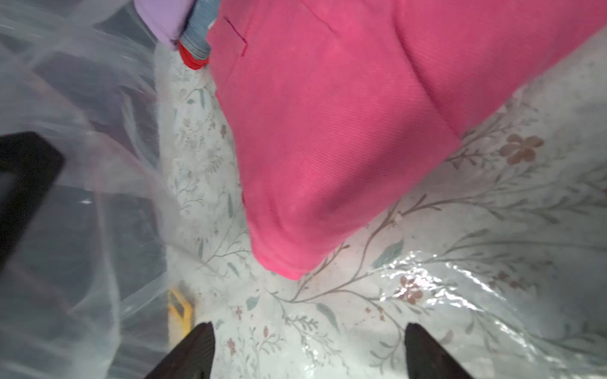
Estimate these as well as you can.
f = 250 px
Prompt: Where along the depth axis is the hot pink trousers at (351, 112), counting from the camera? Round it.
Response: about 13 cm

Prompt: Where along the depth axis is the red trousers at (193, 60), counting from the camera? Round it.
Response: about 33 cm

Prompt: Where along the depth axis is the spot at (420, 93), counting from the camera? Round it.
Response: about 11 cm

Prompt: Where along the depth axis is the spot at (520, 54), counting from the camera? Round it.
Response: about 9 cm

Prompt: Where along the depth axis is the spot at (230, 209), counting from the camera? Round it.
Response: about 32 cm

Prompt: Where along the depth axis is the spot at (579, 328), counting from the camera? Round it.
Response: about 9 cm

